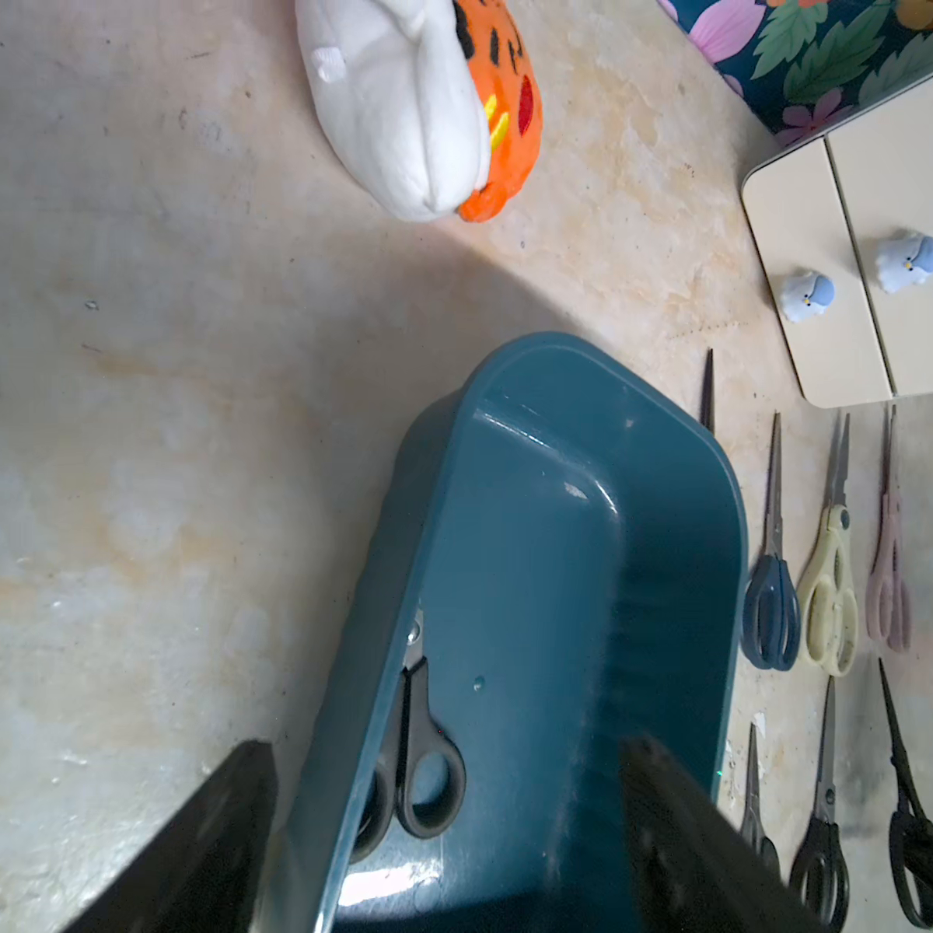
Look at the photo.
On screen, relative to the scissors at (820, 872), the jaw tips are higher.
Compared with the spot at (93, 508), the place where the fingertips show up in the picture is lower.
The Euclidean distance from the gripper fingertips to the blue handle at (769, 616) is 333 millimeters.
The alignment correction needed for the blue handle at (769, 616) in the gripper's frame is 210 millimeters to the right and 154 millimeters down.
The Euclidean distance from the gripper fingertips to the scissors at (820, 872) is 443 millimeters.
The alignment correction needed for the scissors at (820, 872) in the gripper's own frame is 262 millimeters to the right and 325 millimeters down.
